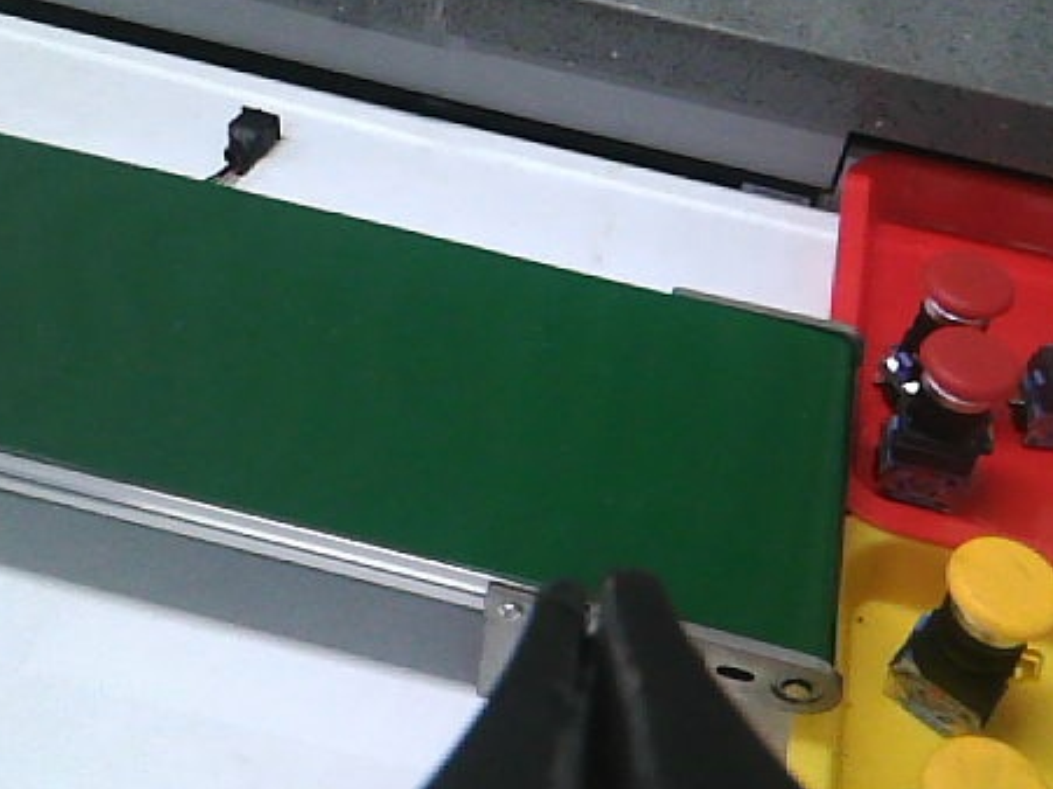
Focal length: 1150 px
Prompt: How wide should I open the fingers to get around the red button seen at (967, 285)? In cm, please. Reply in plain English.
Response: In reality, the red button seen at (967, 285) is 3.7 cm wide.

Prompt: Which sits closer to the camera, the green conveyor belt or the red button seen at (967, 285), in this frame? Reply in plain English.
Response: Of the green conveyor belt and the red button seen at (967, 285), the lower depth value goes to the green conveyor belt.

